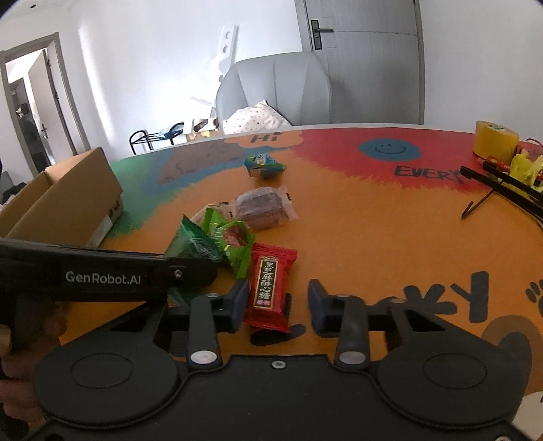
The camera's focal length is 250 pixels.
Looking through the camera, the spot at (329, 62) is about 1.504 m away.
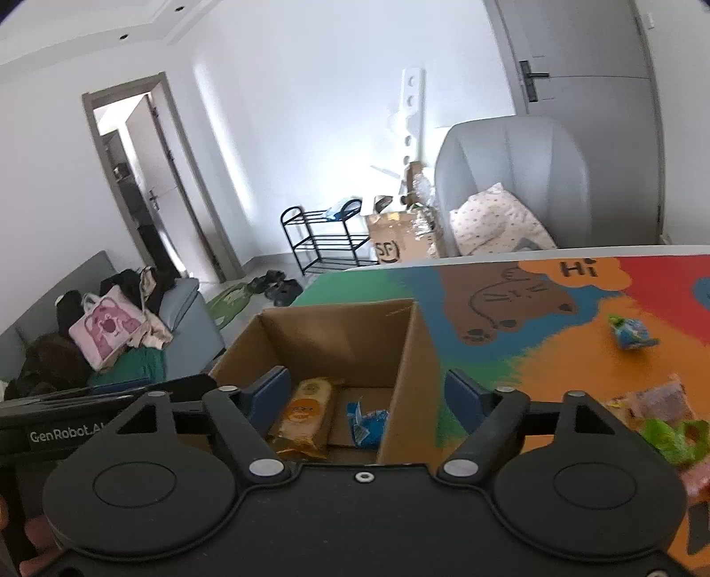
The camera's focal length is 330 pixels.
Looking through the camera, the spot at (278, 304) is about 2.190 m away.
